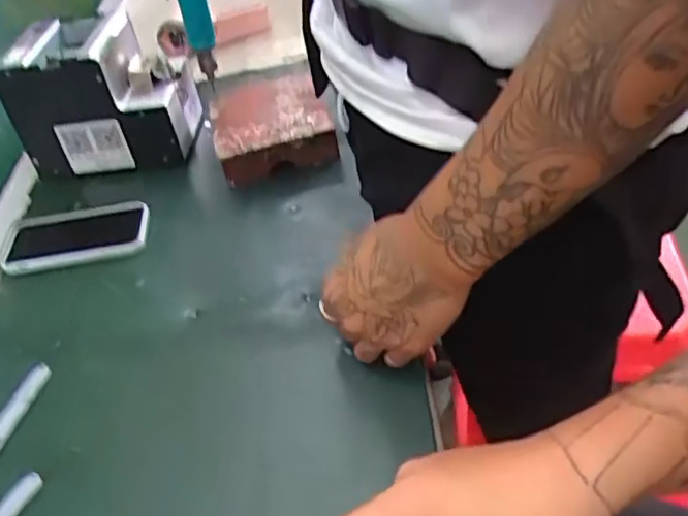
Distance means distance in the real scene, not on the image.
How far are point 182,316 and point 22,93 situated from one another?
32.5 cm

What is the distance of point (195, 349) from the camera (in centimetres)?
55.5

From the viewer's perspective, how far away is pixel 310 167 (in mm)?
724

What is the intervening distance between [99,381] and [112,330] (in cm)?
5.0

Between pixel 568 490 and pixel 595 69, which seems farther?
pixel 568 490

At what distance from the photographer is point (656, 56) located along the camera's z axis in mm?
272

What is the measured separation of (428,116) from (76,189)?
21.32 inches

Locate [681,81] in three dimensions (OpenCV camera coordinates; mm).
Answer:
(137, -72, 281)

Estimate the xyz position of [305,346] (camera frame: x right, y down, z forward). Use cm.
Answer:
(-3.2, 7.2, 55.3)

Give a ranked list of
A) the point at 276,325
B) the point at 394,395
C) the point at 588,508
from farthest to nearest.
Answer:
1. the point at 276,325
2. the point at 394,395
3. the point at 588,508

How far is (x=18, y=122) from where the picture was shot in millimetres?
738

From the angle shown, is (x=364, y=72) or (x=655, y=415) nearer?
(x=655, y=415)

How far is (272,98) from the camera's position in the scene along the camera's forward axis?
75.2 cm

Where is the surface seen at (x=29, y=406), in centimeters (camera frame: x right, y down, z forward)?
(-25.2, 11.9, 53.7)

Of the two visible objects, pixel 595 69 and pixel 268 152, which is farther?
pixel 268 152

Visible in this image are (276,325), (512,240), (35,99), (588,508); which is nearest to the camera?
(588,508)

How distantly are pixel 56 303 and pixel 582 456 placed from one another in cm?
49.1

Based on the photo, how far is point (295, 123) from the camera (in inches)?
28.39

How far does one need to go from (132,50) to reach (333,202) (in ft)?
1.067

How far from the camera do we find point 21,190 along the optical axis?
74.8 centimetres

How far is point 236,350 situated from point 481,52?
315mm

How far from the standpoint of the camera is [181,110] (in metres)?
0.772

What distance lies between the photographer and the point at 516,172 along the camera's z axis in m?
0.339
